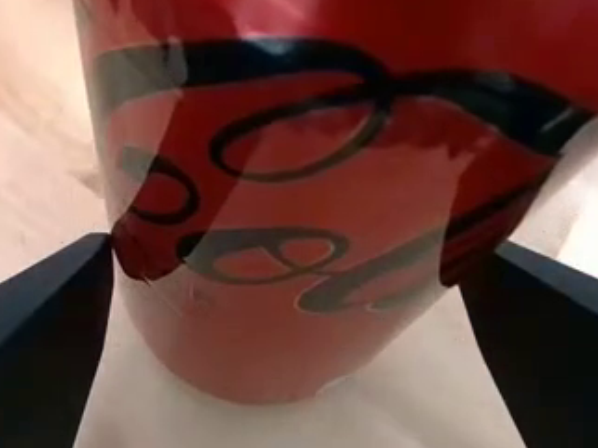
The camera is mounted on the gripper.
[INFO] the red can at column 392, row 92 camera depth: 51 mm.
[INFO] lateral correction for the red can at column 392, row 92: Right by 3 mm.
